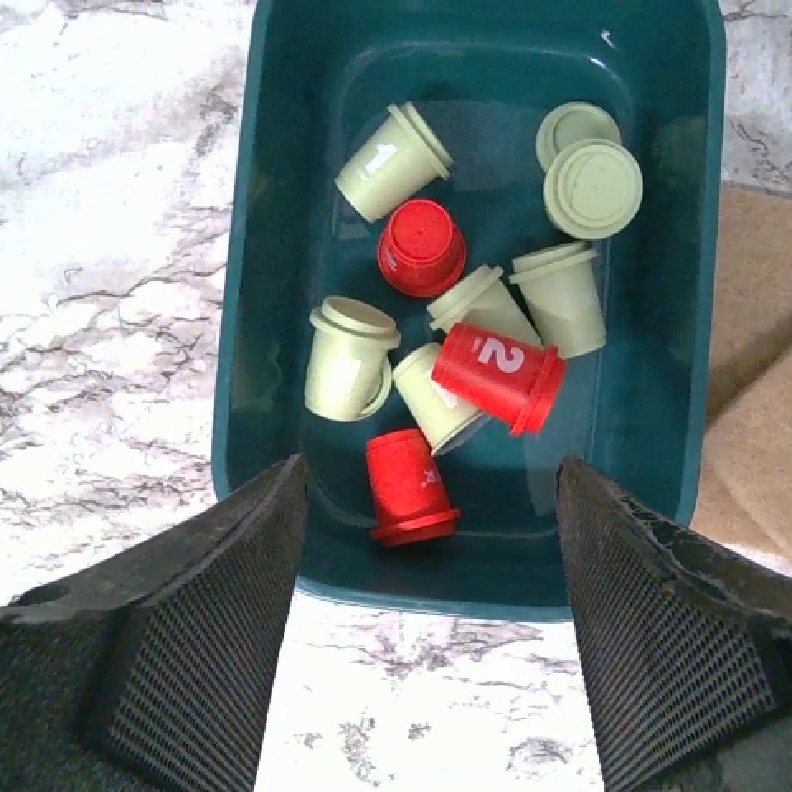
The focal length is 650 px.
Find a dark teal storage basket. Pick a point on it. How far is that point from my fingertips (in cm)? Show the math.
Where the fingertips would meet: pixel (416, 478), depth ≈ 14.9 cm
Dark teal storage basket: pixel (482, 66), depth ≈ 28.2 cm
Forward = object depth − fingertip depth = 28.2 − 14.9 = 13.3 cm
Right of the fingertips ≈ 2.4 cm
Down from the fingertips ≈ -16.4 cm
Distance = √(forward² + right² + down²) = √(13.3² + 2.4² + (-16.4)²) = 21.3 cm
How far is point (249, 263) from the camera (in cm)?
22.7
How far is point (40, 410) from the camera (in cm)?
29.0
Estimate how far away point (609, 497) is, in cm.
11.5
